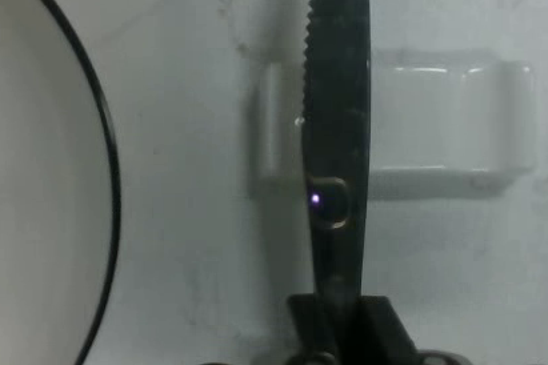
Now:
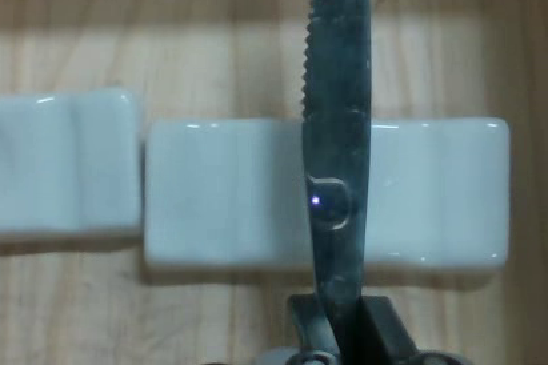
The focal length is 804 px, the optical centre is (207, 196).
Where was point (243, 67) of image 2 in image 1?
out of view
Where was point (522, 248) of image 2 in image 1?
out of view
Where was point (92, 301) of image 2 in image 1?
out of view
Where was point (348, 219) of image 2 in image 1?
moved
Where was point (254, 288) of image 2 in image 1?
out of view
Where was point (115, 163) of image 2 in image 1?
out of view
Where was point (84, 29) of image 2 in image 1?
out of view
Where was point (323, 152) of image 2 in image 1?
moved
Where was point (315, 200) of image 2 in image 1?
moved
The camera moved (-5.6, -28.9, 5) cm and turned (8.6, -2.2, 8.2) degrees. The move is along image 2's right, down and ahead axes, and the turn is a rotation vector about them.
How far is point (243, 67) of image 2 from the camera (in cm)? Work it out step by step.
In image 1: out of view, so can't triangulate
Depth ~ 27.0 cm
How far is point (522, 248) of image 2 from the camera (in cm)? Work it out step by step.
In image 1: out of view, so can't triangulate
Depth ~ 24.9 cm
